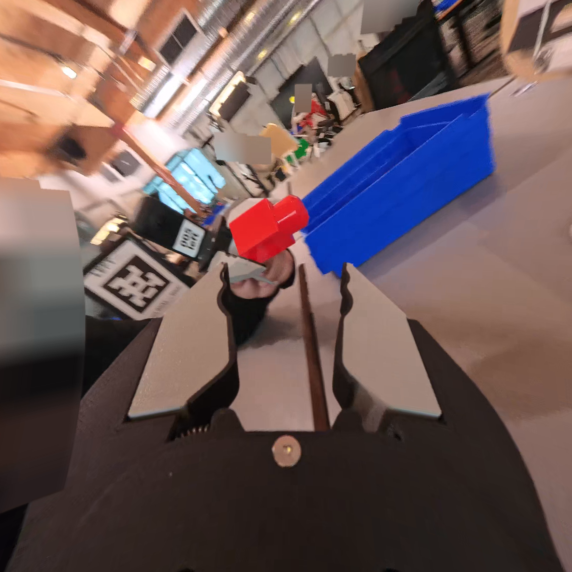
(1) Report the depth value at the surface at <57, 120>.
Solution: 3504 mm.
(2) Report the depth value at the surface at <453, 246>.
Solution: 295 mm.
(3) Report the depth value at the surface at <259, 36>.
Solution: 4687 mm.
(4) Report the depth value at the surface at <462, 497>.
Solution: 44 mm.
(5) Report the depth value at the surface at <450, 35>.
Solution: 3814 mm.
(6) Report the depth value at the surface at <495, 245>.
Solution: 259 mm.
(7) What's the depth to the surface at <446, 302>?
Solution: 250 mm.
(8) need distance the surface at <259, 36> to the surface at <462, 497>
Solution: 6776 mm.
